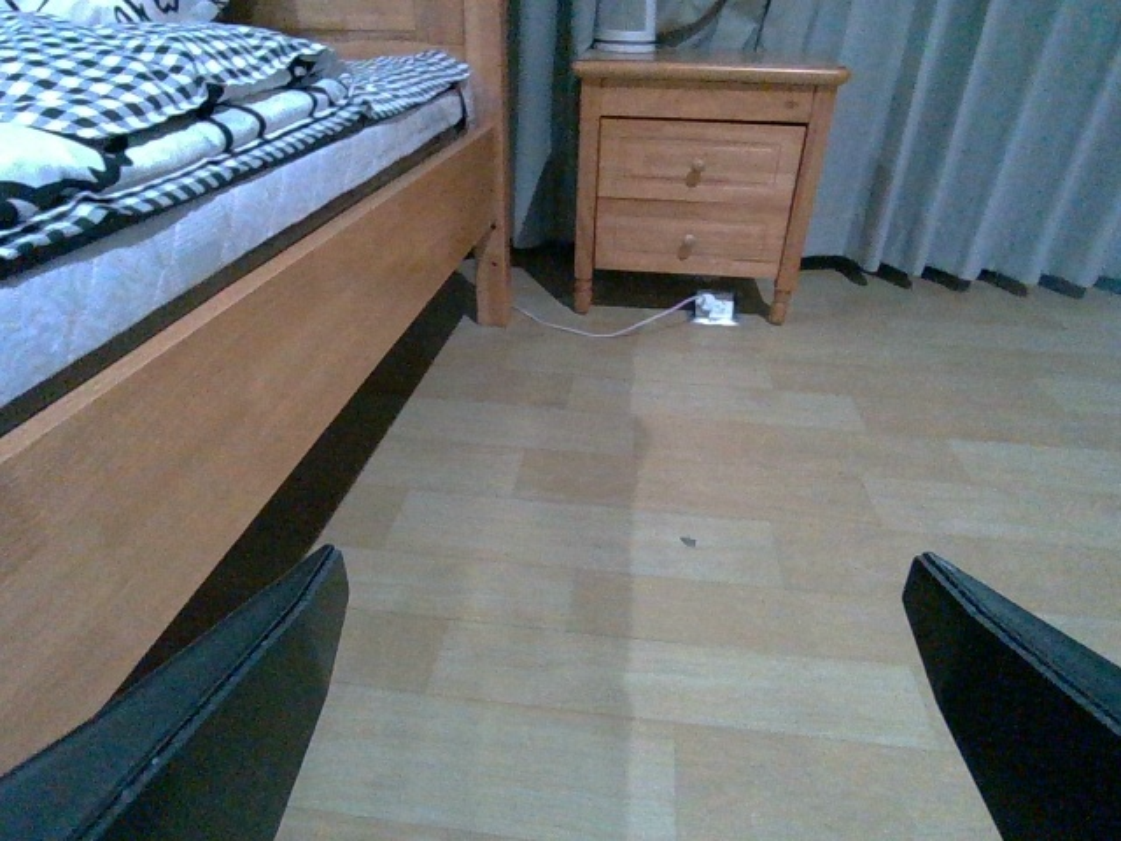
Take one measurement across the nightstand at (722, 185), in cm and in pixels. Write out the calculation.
Actual size: about 44.5 cm
Opposite edges: (579, 178), (813, 191)
Size in the image = sqrt((813 - 579)^2 + (191 - 178)^2) = 234 px
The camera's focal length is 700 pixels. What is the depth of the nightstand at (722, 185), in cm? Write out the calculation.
Depth = focal length * actual size / size in the image = 700 * 44.5 / 234 = 133.1 cm
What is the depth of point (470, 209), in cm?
118.3
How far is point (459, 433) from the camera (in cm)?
108.3
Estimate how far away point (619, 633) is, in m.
0.752
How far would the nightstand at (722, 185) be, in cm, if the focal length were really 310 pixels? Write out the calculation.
Depth = focal length * actual size / size in the image = 310 * 44.5 / 234 = 59.0 cm
